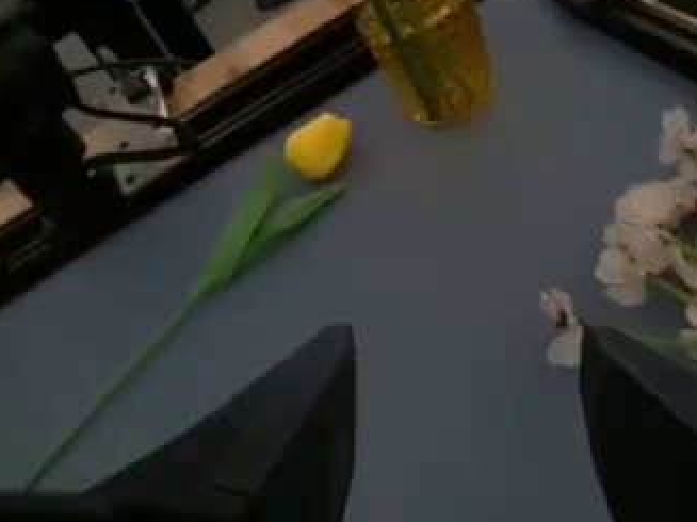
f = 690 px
the spot at column 495, row 331 depth from viewpoint: 320 millimeters.
the spot at column 171, row 79 distance from viewpoint: 653 millimeters.
the spot at column 455, row 45 camera depth: 401 millimeters.
sensor-to-spot at column 602, row 92 distance: 391 millimeters.
the spot at column 651, row 263 distance from lens: 270 millimeters.
direct distance the spot at column 171, row 79–the spot at column 602, row 92: 413 millimeters.
